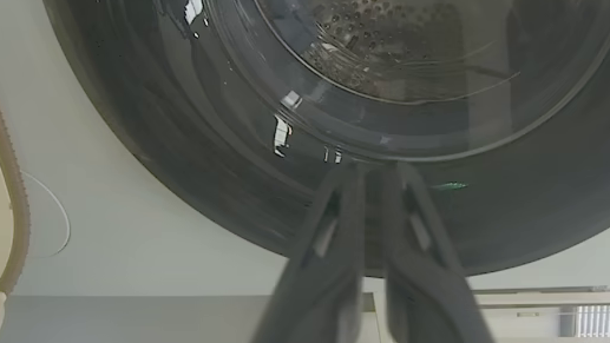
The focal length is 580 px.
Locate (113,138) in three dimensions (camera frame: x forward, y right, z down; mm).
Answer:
(497, -153, -27)

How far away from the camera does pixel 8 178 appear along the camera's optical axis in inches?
19.21

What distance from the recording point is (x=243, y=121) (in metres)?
0.441

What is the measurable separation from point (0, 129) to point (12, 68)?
0.048 metres

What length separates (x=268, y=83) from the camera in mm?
446

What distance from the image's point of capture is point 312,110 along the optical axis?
0.452 m

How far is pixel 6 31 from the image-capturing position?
0.458m

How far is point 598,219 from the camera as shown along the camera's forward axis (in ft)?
1.330

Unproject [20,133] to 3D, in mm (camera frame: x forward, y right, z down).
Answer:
(512, -233, -32)

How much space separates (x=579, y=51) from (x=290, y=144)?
224mm

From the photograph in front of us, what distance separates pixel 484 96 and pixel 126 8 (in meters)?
0.260

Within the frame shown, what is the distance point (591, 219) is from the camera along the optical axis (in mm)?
407

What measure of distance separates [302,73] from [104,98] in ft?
0.467

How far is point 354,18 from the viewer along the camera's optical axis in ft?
1.345

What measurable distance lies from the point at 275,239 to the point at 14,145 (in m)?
0.242

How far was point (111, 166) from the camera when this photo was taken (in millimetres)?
513

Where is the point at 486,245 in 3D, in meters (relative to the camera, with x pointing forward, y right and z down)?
(0.441, 0.144, 0.060)
